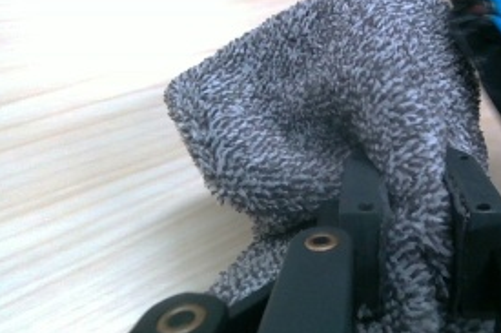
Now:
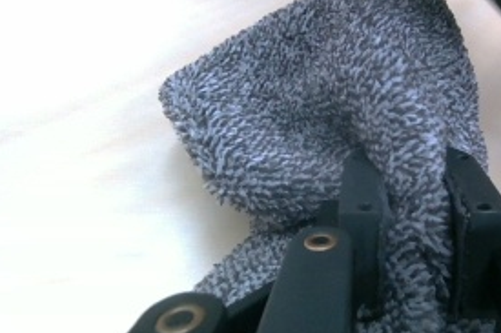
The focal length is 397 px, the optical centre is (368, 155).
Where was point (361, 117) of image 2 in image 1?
moved
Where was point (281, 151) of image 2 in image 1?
moved
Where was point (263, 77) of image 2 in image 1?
moved
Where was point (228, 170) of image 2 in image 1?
moved
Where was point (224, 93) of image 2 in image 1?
moved
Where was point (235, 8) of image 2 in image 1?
hidden
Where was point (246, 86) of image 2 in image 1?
moved
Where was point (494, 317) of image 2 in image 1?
on the gripper
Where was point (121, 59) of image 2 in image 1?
hidden
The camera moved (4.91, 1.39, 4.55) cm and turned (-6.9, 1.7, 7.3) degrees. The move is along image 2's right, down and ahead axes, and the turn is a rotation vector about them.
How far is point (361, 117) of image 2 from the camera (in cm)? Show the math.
Match in image 1: it moved, so can't triangulate
Depth ≈ 8.4 cm
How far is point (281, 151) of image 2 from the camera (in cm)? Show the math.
Match in image 1: it moved, so can't triangulate
Depth ≈ 9.3 cm
